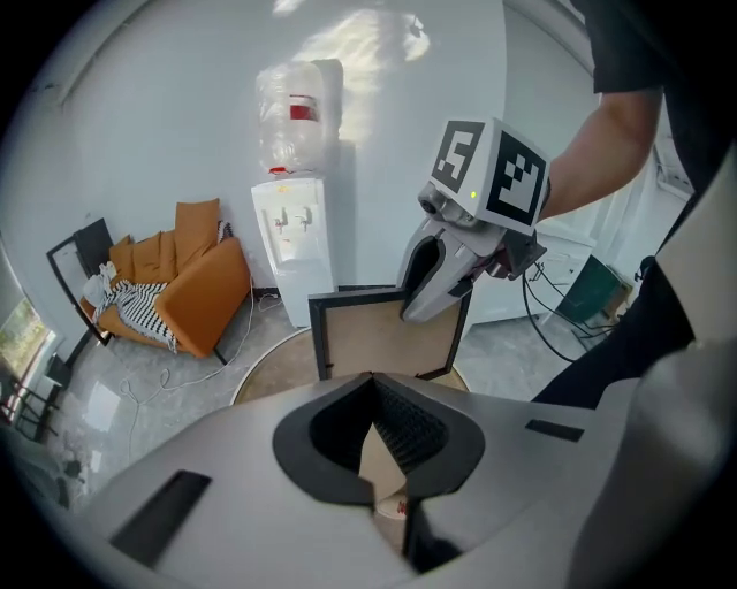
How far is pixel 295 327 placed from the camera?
1.069m

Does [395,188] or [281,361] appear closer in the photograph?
[281,361]

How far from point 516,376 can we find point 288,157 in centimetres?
167.6

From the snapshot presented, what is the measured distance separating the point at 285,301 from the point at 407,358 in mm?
889

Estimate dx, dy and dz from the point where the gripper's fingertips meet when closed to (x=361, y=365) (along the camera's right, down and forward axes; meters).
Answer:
(-0.017, 0.037, 0.091)

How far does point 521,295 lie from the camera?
0.867 m

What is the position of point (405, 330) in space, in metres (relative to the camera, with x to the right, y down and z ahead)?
(0.043, 0.047, 0.199)

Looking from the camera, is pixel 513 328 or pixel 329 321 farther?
pixel 513 328

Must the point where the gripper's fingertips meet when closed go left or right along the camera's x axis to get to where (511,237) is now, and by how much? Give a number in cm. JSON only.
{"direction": "right", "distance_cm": 10.7}

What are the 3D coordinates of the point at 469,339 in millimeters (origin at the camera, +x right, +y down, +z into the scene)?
(681, 334, 1065)

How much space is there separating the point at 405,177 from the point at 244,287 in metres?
1.267

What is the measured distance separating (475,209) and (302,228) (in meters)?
0.763

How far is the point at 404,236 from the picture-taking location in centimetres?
112.7

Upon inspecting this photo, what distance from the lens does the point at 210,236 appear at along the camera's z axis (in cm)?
80.1

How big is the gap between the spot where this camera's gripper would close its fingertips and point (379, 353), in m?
0.094

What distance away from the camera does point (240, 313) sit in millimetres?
1135

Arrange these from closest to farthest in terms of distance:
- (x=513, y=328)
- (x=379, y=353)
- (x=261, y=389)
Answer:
(x=379, y=353) < (x=261, y=389) < (x=513, y=328)

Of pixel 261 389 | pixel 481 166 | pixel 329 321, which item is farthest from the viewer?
pixel 261 389

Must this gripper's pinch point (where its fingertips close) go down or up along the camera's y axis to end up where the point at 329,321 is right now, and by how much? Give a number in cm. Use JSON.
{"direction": "up", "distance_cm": 2.3}

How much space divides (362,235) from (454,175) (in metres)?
1.019

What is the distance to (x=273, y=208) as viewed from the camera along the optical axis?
639 mm

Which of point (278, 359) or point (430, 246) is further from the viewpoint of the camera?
point (278, 359)

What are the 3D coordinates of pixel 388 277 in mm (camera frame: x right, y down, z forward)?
(151, -101, 1320)

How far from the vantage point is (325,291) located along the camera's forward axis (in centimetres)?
92.2

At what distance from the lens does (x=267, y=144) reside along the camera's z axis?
51.3 cm

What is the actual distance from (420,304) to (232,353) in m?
1.208

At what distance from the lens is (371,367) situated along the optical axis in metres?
0.206
